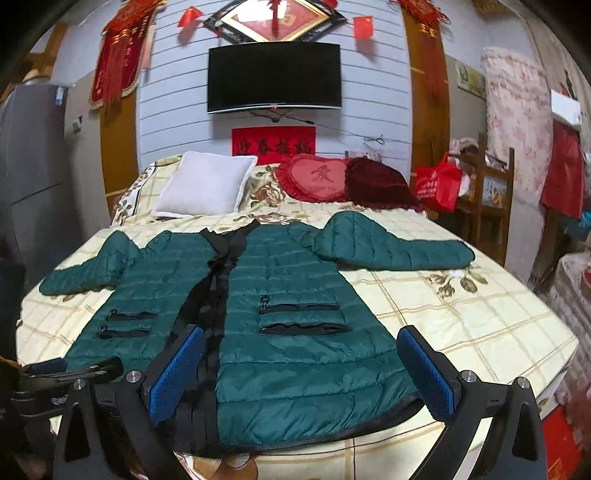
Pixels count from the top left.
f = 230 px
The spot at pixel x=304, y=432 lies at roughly 15.4 cm from the camera.
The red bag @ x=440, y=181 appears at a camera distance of 107.5 cm.
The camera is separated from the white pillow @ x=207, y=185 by 91.9 cm.
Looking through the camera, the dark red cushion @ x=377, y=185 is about 120.5 cm away.
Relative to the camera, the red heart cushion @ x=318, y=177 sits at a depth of 119.3 cm.
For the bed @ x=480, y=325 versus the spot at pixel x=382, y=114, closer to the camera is the bed @ x=480, y=325.
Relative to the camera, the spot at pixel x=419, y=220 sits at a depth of 83.0 cm.
